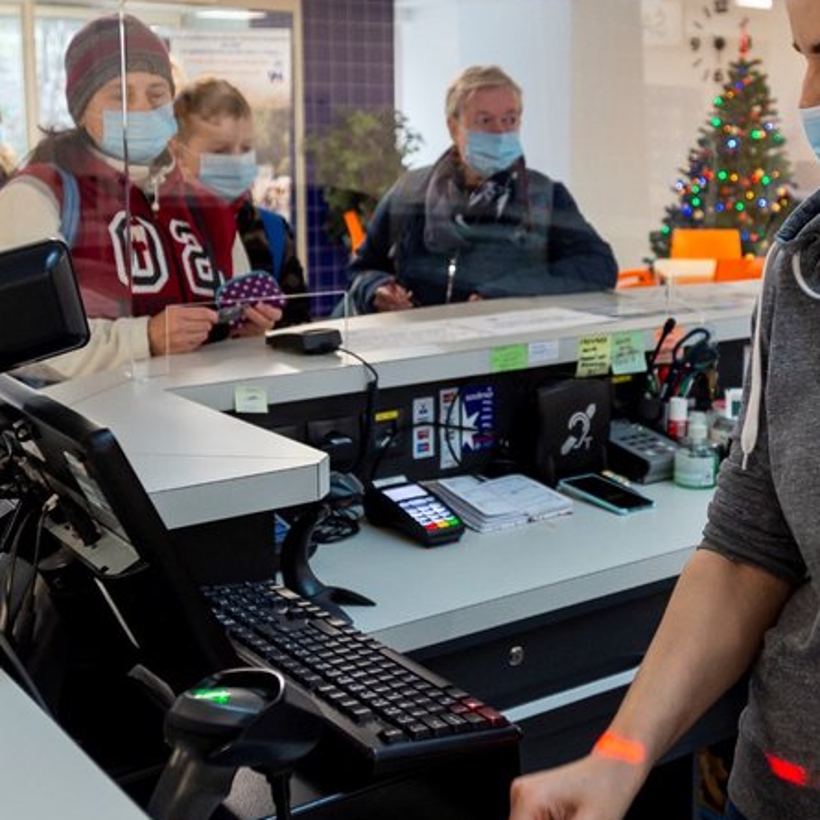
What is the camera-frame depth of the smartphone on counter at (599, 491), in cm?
241.9
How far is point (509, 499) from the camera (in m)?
2.318
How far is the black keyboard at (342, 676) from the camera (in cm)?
124.8
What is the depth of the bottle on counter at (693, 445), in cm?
252.7
